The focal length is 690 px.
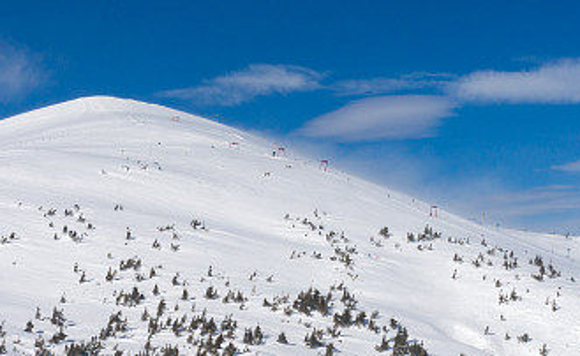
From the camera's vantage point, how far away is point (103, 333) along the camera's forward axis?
2546 inches

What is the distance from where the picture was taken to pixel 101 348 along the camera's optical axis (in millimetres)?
61825

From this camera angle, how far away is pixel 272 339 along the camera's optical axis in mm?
66069

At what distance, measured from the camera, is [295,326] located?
7026 cm

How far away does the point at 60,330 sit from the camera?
213 feet

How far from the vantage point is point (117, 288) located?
77390 mm

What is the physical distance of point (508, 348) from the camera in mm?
73145

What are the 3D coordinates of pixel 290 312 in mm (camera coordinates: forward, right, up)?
(73422, 180, -14782)

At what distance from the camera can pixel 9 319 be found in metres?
66.3

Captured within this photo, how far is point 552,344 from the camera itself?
72.8 meters

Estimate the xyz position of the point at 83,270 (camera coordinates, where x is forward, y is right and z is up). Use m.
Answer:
(82.42, -23.62, -11.18)

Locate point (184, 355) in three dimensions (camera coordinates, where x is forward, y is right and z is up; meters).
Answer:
(62.05, -9.32, -16.19)
